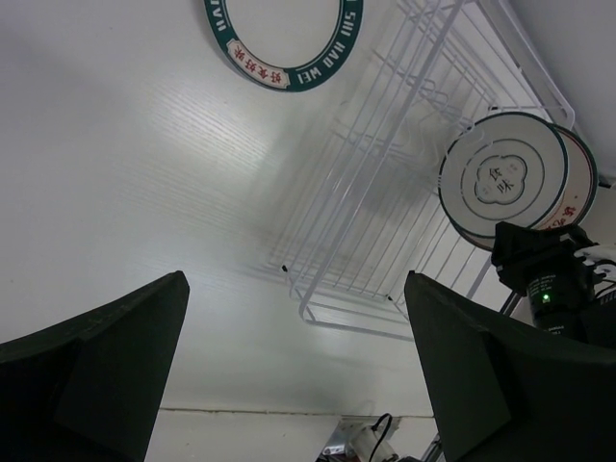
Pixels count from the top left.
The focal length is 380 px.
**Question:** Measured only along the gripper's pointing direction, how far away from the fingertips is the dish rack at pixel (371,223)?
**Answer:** Still 29.7 cm.

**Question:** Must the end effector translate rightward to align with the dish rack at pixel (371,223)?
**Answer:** yes

